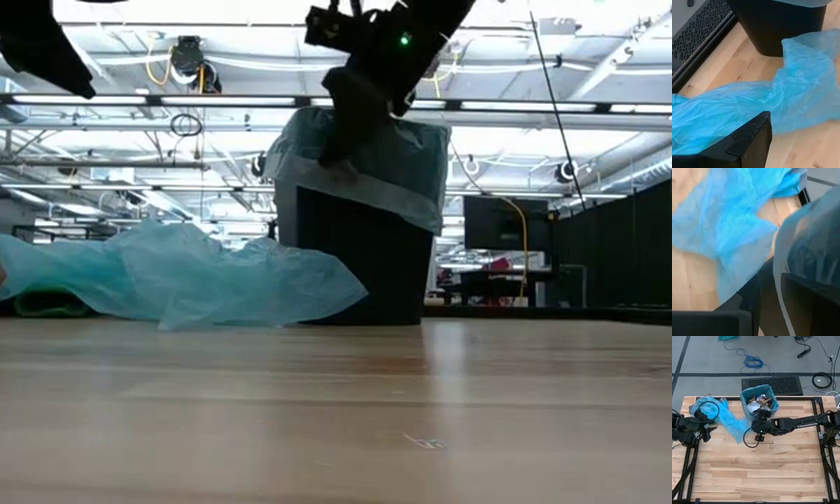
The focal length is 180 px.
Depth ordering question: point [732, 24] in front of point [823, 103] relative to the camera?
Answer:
nope
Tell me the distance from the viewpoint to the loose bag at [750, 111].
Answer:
Roughly 10.0 in.
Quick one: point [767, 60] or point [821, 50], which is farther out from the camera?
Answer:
Point [767, 60] sits farther back.
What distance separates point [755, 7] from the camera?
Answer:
The depth is 11.4 in.
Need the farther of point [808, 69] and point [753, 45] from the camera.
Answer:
Point [753, 45] is further away.
